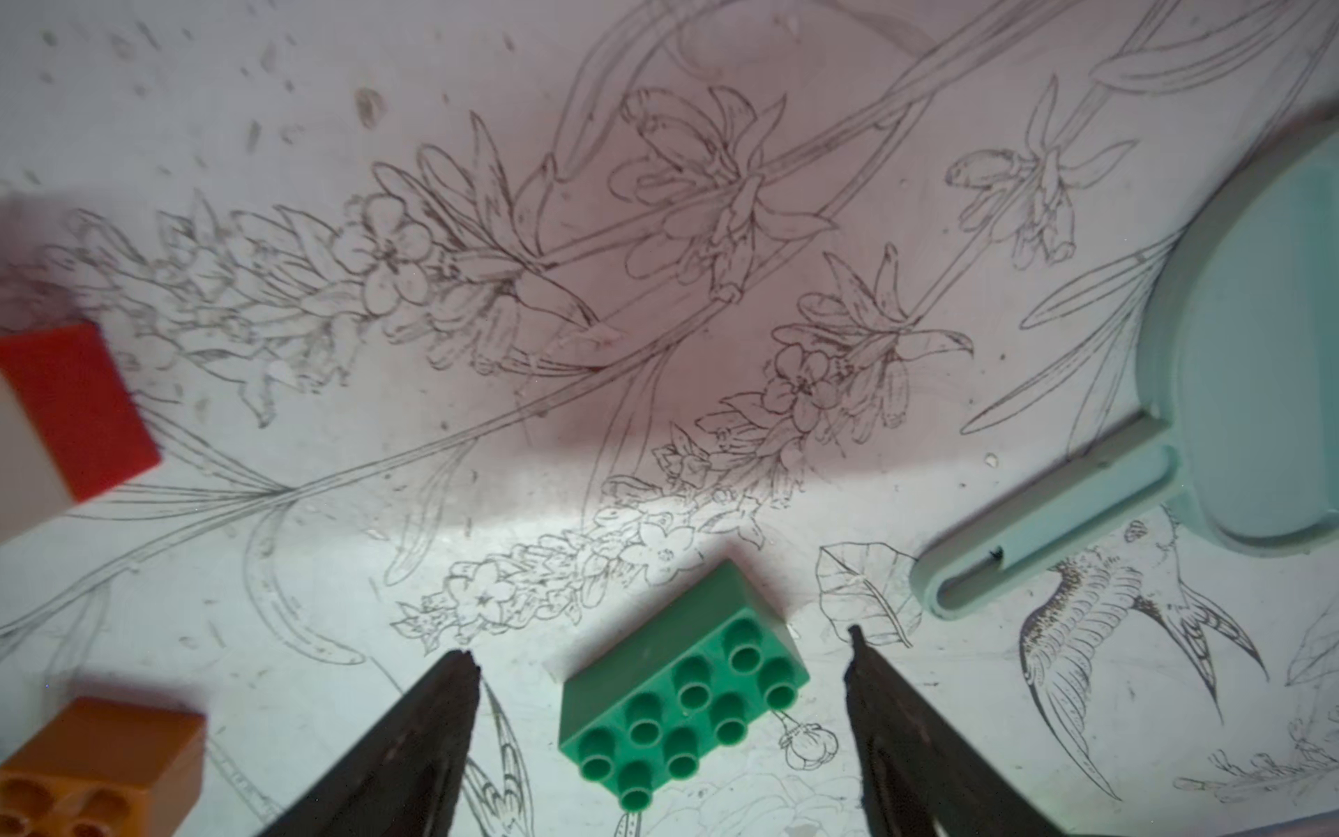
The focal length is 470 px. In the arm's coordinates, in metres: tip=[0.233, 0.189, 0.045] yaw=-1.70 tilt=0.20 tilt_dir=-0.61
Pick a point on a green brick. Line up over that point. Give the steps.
Green brick: at (671, 695)
Going straight down, the gripper lands at: (648, 560)
Error right in the picture ≈ 0.005 m
Error up in the picture ≈ -0.027 m
Picture right, in the arm's axes = (cos(yaw), sin(yaw)) = (cos(-1.70), sin(-1.70)) = (-0.129, -0.992)
Picture up, in the arm's axes = (-sin(yaw), cos(yaw)) = (0.992, -0.129)
Move = error right × picture right + error up × picture up = 0.005 × (-0.129, -0.992) + (-0.027) × (0.992, -0.129) = (-0.027, -0.001) m
Target = tip + move = (0.233, 0.189) + (-0.027, -0.001) = (0.206, 0.188) m
Distance to move = √((-0.027)² + (-0.001)²) = 0.027 m
Already lined up (within 0.02 m)? 0.027 ≥ 0.02, so no
